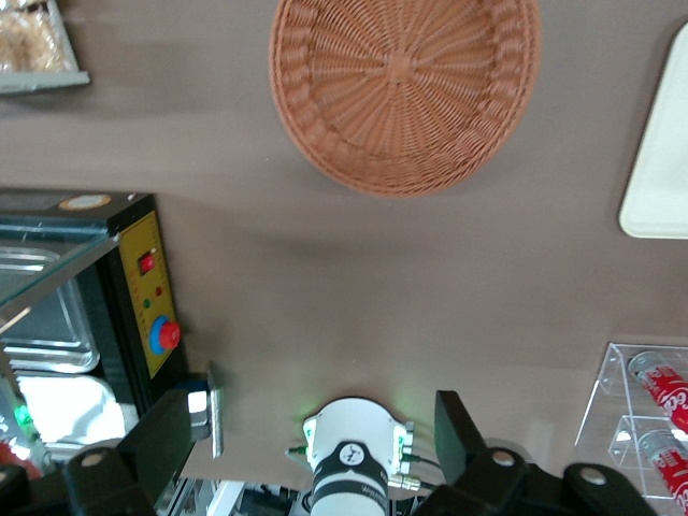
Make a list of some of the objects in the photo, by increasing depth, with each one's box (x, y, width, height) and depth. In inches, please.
- white tray: [0, 0, 90, 95], 18.0 in
- bread package: [0, 10, 69, 63], 19.5 in
- round wicker basket: [270, 0, 271, 197], 20.1 in
- white tray: [619, 24, 69, 215], 21.6 in
- red soda can: [628, 352, 60, 80], 22.8 in
- black yellow oven: [0, 189, 188, 258], 23.0 in
- metal baking tray: [0, 246, 100, 127], 23.8 in
- clear acrylic rack: [574, 343, 114, 173], 27.8 in

